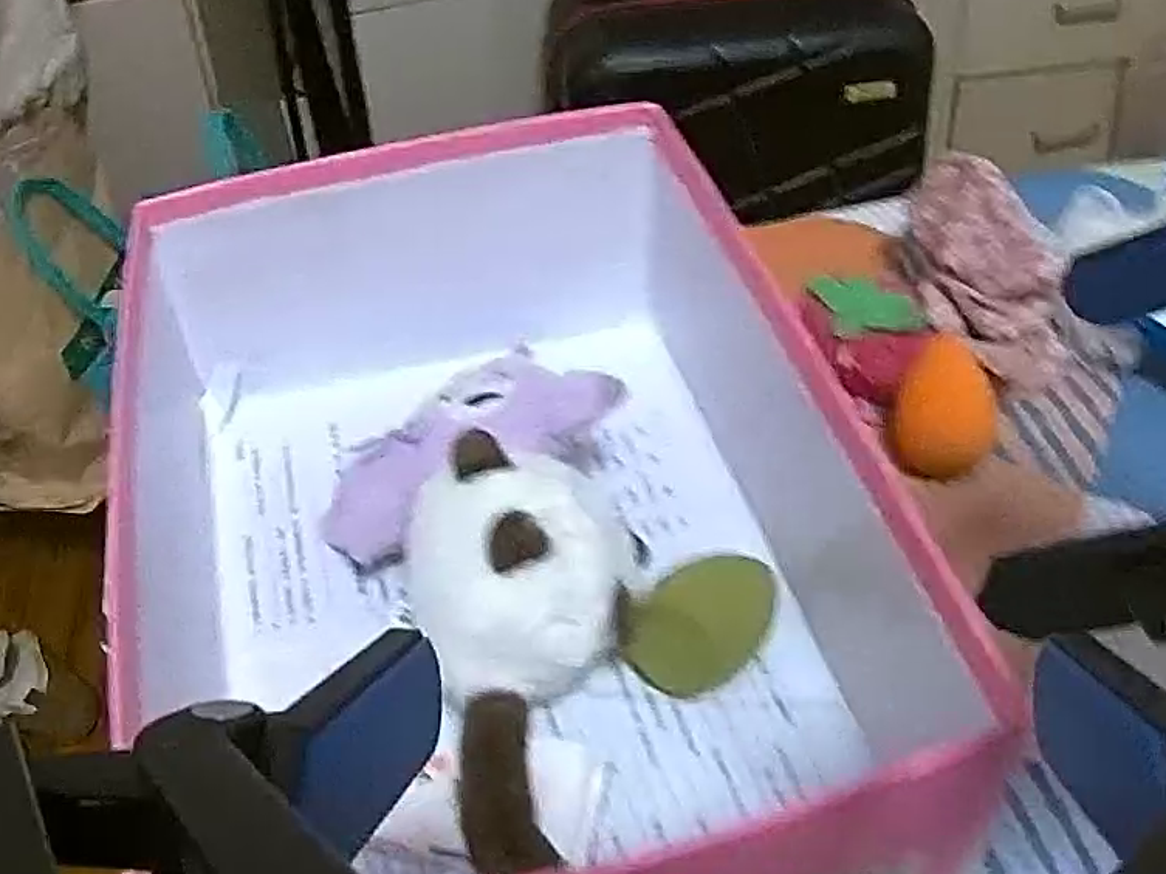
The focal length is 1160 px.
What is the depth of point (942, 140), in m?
1.432
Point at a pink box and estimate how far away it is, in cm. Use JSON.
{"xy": [835, 509], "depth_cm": 34.0}
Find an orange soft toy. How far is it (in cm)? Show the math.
Location: (943, 408)
Endpoints: (898, 390), (1000, 435)
Span in pixels = sqrt((1000 - 898)**2 + (435 - 390)**2) = 111 px
Actual span ~ 4.3 cm
Depth = focal length * actual span / span in pixels = 1160 * 4.3 / 111 = 44.9 cm
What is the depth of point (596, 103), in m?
1.008
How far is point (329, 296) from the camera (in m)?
0.442
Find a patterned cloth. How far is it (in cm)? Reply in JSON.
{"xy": [982, 261], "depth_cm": 45.1}
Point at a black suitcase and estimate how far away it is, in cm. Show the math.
Location: (734, 75)
Endpoints: (542, 102), (932, 88)
Span in pixels = sqrt((932 - 542)**2 + (102 - 88)**2) = 390 px
Actual span ~ 36.6 cm
Depth = focal length * actual span / span in pixels = 1160 * 36.6 / 390 = 108.9 cm
